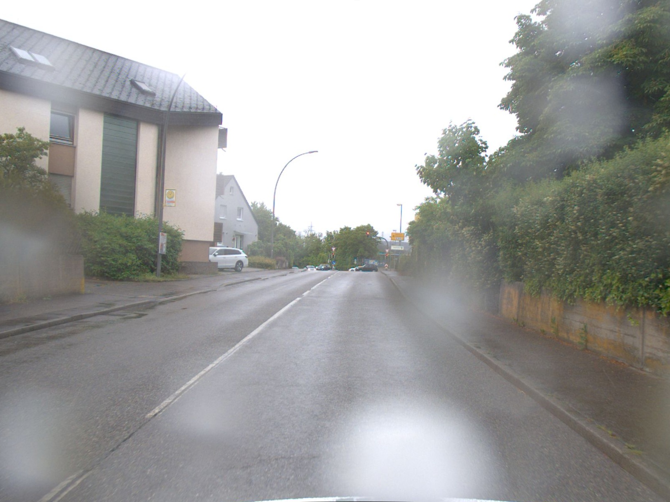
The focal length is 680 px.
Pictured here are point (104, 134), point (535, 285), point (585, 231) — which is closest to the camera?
point (585, 231)

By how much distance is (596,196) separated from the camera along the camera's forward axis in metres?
9.81

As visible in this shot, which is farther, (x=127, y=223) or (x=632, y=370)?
(x=127, y=223)

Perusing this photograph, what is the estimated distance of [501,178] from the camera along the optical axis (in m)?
17.0

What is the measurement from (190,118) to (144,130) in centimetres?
348

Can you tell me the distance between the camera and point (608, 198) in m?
9.26

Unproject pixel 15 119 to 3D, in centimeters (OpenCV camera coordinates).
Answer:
(-1326, -521, 2845)

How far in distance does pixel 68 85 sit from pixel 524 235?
23899 mm

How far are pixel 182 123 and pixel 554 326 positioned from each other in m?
27.4

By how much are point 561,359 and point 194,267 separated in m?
28.7

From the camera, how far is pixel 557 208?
38.1ft

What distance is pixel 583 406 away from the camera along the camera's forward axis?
20.6ft

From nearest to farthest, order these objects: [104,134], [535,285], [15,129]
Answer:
1. [535,285]
2. [15,129]
3. [104,134]

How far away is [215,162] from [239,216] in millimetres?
32364

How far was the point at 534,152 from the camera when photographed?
54.4 ft

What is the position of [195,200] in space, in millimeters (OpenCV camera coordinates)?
(-7848, -2695, 38200)

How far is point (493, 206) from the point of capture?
53.8 ft

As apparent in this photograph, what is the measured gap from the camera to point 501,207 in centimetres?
1526

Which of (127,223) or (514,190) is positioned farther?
(127,223)

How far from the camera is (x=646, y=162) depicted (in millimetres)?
8116

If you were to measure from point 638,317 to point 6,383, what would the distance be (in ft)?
25.5

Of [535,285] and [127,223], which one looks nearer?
[535,285]

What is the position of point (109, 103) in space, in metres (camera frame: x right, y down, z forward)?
(-10.48, -6.56, 31.75)
